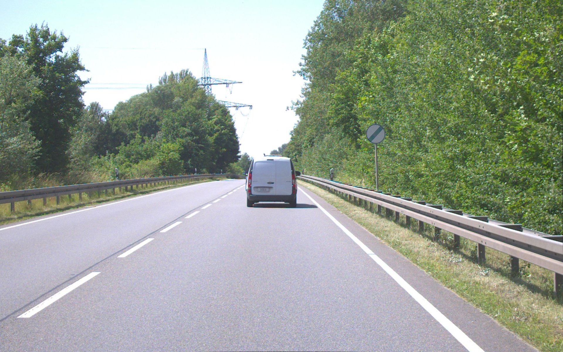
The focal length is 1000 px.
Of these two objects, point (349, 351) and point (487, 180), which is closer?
point (349, 351)

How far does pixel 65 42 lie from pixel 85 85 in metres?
2.93

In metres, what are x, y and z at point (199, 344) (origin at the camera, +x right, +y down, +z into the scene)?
(-0.67, 1.43, 8.40)

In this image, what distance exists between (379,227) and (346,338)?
14.5 metres

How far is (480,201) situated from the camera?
932 inches

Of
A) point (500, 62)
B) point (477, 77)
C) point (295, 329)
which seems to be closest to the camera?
point (295, 329)

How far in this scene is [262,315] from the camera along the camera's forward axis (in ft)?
32.8

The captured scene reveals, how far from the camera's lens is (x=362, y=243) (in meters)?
18.9

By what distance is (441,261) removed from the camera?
598 inches

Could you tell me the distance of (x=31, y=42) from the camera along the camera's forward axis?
51.7 meters

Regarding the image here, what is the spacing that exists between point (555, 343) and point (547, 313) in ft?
5.18

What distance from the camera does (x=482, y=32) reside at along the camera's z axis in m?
24.4

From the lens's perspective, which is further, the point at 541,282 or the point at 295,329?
the point at 541,282

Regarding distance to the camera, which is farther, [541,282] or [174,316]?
[541,282]

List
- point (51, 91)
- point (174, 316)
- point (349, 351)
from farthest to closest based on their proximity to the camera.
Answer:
point (51, 91) → point (174, 316) → point (349, 351)

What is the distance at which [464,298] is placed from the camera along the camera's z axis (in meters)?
11.4

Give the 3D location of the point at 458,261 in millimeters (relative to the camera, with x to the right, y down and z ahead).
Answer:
(2671, 1323, 15023)

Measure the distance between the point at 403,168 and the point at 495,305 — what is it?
23.4 metres

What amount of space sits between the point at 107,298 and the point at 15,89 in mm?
34237

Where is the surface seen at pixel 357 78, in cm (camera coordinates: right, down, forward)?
(550, -658, 7095)

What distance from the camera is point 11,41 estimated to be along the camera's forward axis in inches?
2035

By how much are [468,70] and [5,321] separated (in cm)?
1815

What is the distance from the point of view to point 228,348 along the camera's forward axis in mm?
8207
